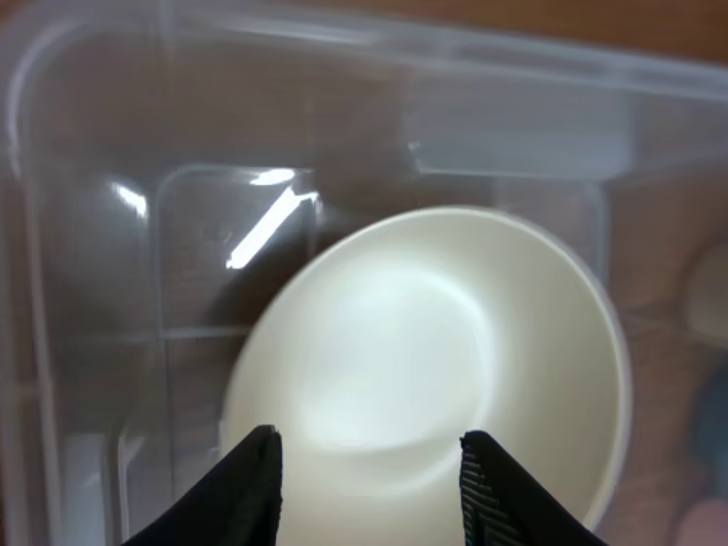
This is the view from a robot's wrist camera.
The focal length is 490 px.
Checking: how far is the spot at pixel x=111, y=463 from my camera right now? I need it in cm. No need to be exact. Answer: 22 cm
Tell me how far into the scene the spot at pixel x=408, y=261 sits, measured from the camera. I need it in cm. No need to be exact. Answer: 22 cm
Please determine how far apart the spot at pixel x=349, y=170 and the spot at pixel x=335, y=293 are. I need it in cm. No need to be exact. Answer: 6 cm
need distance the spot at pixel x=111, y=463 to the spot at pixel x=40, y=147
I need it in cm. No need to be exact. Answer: 14 cm
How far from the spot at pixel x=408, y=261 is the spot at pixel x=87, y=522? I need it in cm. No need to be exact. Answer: 18 cm
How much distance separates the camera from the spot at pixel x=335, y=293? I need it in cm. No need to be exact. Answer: 21 cm
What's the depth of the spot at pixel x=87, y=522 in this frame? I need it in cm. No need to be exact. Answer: 22 cm
